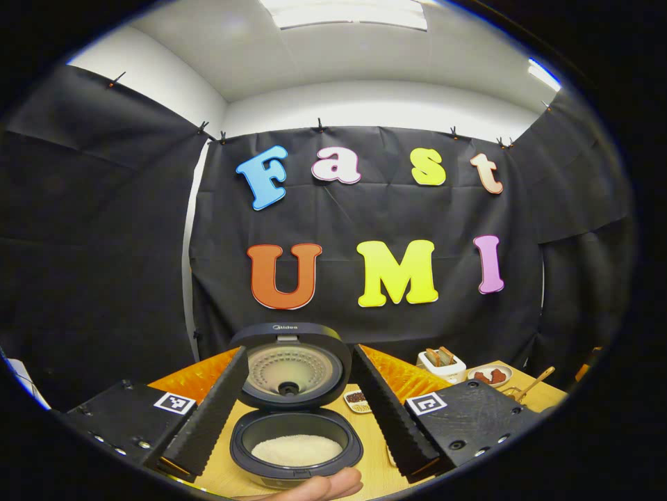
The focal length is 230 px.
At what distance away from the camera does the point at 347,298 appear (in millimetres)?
836

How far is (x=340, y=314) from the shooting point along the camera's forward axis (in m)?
0.823

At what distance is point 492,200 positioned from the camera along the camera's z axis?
2.807 feet

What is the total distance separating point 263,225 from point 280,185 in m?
0.220

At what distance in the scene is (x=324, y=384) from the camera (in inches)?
12.81

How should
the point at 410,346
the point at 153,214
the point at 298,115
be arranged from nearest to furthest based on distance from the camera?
the point at 153,214
the point at 410,346
the point at 298,115

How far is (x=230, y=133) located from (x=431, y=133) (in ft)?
3.691

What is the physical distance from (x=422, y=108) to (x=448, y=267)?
1320 millimetres

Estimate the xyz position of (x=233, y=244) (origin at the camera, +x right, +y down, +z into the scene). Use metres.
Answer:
(-0.424, -0.030, 0.872)

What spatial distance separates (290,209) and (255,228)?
0.570 ft

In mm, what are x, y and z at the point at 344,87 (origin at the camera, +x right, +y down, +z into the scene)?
(142, -1515, 1350)

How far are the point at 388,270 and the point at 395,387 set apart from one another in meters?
0.795

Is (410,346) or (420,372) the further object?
(410,346)

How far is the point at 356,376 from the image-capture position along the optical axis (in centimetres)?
13.0

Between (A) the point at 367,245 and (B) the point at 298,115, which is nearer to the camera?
(A) the point at 367,245

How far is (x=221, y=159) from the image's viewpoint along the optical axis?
0.954m

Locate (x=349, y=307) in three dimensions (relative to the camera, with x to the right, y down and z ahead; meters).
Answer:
(0.066, 0.250, 0.829)

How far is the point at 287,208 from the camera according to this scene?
91.4 cm

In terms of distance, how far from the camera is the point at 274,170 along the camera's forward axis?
3.098 ft

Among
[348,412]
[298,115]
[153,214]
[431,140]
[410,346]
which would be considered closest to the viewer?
[348,412]

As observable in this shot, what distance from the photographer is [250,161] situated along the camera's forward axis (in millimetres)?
953

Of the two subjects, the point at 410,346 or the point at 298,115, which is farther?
the point at 298,115

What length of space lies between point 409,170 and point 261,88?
158.9cm
